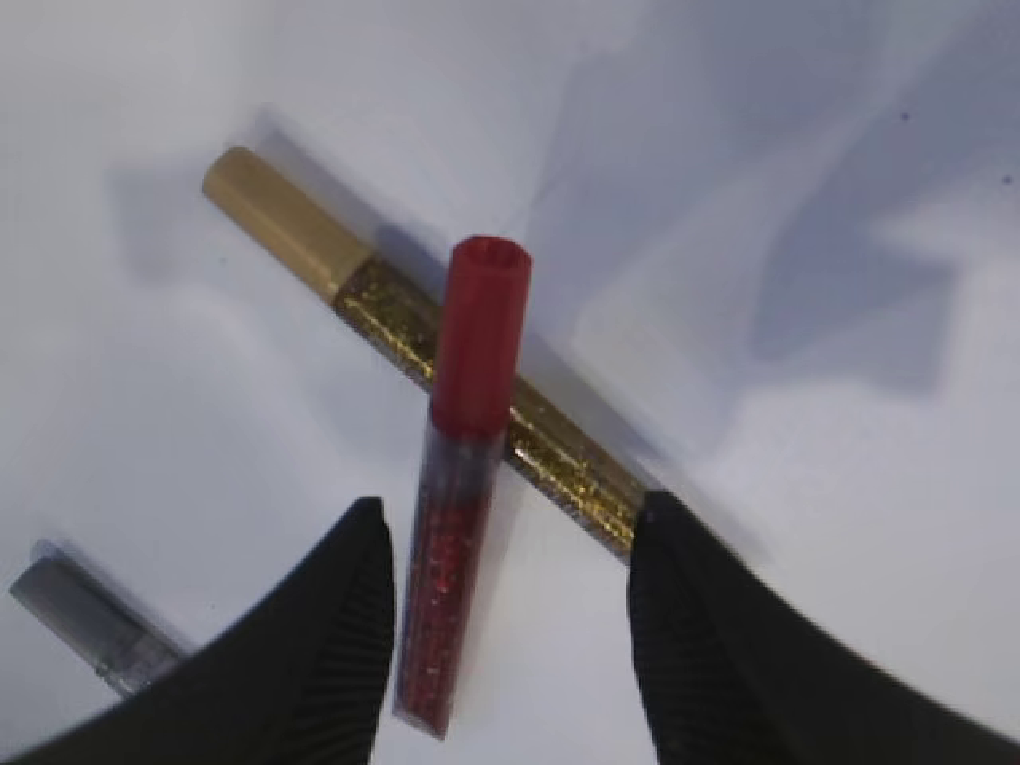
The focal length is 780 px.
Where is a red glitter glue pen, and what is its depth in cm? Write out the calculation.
Location: (458, 477)
Endpoints: (419, 481), (493, 491)
Apparent size = sqrt((493 - 419)**2 + (491 - 481)**2) = 75 px
Actual size ~ 1.4 cm
Depth = focal length * actual size / apparent size = 780 * 1.4 / 75 = 14.6 cm
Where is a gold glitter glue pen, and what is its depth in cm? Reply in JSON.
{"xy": [416, 325], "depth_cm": 14.5}
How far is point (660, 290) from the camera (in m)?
0.142
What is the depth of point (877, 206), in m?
0.127
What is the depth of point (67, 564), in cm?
21.0
